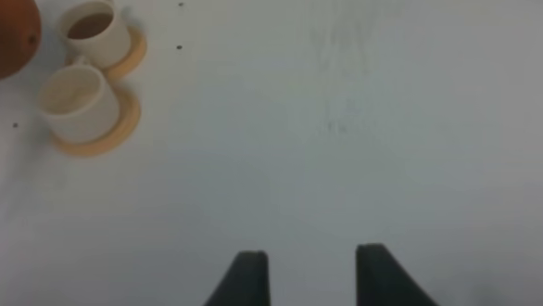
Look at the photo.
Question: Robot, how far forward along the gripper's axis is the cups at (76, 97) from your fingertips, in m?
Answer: Approx. 0.366 meters

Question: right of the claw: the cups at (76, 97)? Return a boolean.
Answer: False

